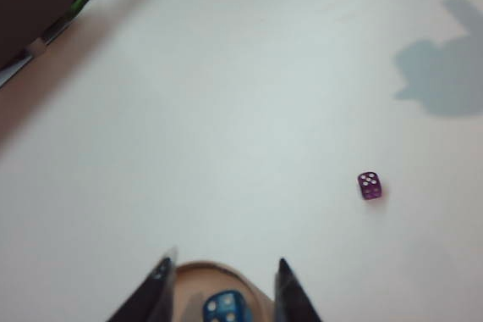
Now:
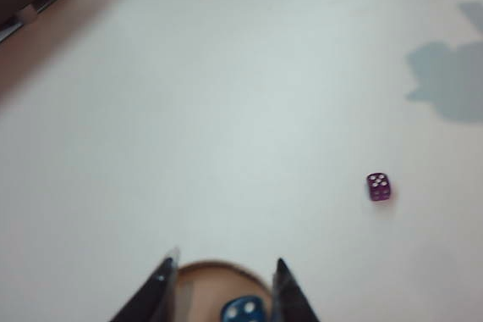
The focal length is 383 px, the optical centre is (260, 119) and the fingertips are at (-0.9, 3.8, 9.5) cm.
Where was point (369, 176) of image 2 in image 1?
[360, 176]
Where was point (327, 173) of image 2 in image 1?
[321, 175]
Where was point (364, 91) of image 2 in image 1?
[354, 93]
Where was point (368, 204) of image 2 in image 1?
[360, 203]
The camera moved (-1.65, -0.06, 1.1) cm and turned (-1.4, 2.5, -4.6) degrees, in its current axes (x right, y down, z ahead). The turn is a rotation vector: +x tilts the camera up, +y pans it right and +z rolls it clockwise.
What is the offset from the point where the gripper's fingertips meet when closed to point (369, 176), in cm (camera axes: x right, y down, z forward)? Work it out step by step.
In image 1: (360, 176)
Lens distortion: small
Corrected for the turn = (360, 176) rotated by (1.4, -2.5, 4.6) degrees = (338, 173)
Parallax in x = 338 - 369 = -31 px
Pixels from centre = 338 - 260 = 78 px
Depth = (focal length * move right - pixels from centre * move ahead) / parallax = (383 * (-1.65) - 78 * 1.1) / (-31) = (-631.95 - 85.8) / (-31) = -717.75 / (-31) = 23.2 cm
Right of the camera = (x - centre x) * depth / focal length = (369 - 260) * 23.2 / 383 = 6.6 cm
Down from the camera = (y - centre y) * depth / focal length = (176 - 119) * 23.2 / 383 = 3.5 cm
Offset = (right, down, depth) - fingertips = (6.6, 3.5, 23.2) - (-0.9, 3.8, 9.5) = (7.5, -0.3, 13.7) cm
Between the fingers? no
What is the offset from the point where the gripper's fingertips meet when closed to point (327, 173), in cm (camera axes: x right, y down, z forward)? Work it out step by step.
In image 1: (321, 175)
Lens distortion: small
Corrected for the turn = (321, 175) rotated by (1.4, -2.5, 4.6) degrees = (300, 169)
Parallax in x = 300 - 327 = -27 px
Pixels from centre = 300 - 260 = 40 px
Depth = (focal length * move right - pixels from centre * move ahead) / parallax = (383 * (-1.65) - 40 * 1.1) / (-27) = (-631.95 - 44) / (-27) = -675.95 / (-27) = 25.0 cm
Right of the camera = (x - centre x) * depth / focal length = (327 - 260) * 25.0 / 383 = 4.4 cm
Down from the camera = (y - centre y) * depth / focal length = (173 - 119) * 25.0 / 383 = 3.5 cm
Offset = (right, down, depth) - fingertips = (4.4, 3.5, 25.0) - (-0.9, 3.8, 9.5) = (5.3, -0.3, 15.5) cm
Between the fingers? no
